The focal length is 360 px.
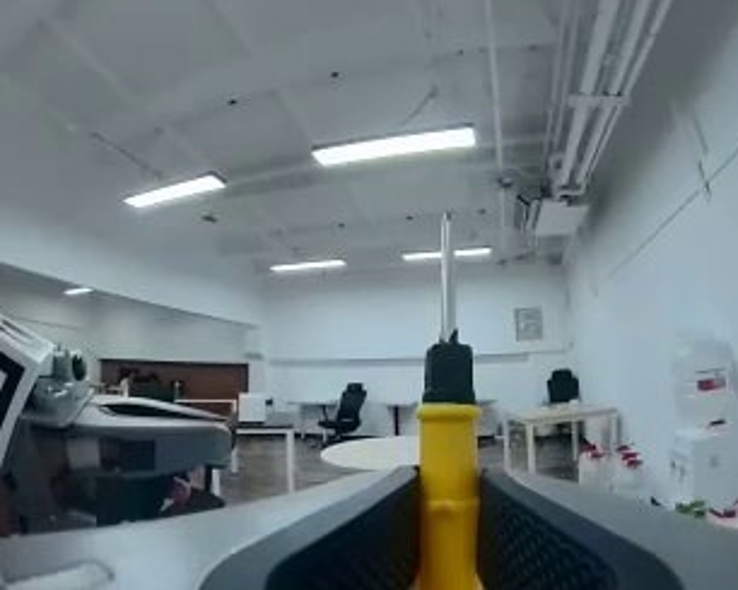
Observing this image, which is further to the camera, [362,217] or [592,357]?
[362,217]

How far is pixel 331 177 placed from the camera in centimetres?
399.9

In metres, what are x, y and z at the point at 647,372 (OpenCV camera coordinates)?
(2.151, 0.629, 2.280)

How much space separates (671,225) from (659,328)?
77.4cm

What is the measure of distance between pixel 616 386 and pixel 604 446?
0.826 meters

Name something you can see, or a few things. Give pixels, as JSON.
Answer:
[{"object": "screwdriver", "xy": [452, 533]}]

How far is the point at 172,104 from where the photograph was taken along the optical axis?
10.252 feet

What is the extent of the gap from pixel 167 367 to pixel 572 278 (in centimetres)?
799.2

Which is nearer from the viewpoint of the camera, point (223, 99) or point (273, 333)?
point (223, 99)

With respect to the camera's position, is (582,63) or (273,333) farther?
(273,333)

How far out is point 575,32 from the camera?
1651 mm

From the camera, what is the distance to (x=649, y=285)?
85.01 inches

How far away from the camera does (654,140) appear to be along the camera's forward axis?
1837 mm

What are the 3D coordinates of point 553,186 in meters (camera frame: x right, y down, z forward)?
(1.673, -1.028, 2.992)

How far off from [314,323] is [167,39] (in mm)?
4818

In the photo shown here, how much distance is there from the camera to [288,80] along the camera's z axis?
112.11 inches

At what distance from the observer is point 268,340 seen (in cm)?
678.5

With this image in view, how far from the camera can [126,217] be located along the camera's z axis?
14.586 ft
